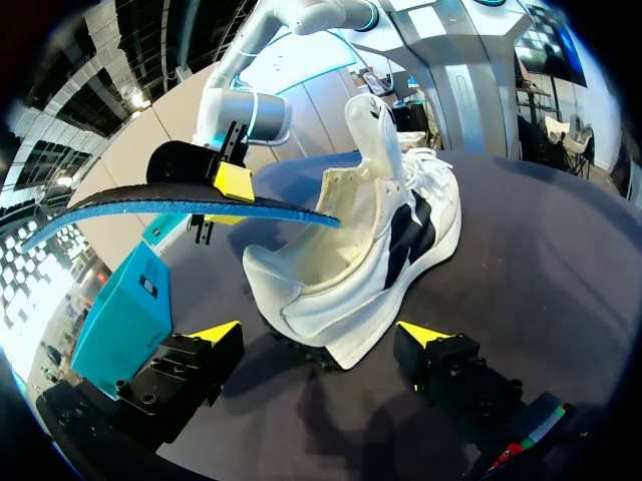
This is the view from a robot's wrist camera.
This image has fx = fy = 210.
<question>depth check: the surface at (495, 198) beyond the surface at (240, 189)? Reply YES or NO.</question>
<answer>YES</answer>
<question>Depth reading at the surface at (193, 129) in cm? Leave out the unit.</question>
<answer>156.0</answer>
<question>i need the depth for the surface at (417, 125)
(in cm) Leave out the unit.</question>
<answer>202.8</answer>
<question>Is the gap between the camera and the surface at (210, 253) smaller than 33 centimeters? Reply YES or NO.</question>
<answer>NO</answer>
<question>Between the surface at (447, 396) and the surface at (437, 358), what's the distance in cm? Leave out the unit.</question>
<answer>1.6</answer>
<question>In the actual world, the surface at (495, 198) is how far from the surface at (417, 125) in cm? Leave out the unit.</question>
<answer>243.7</answer>
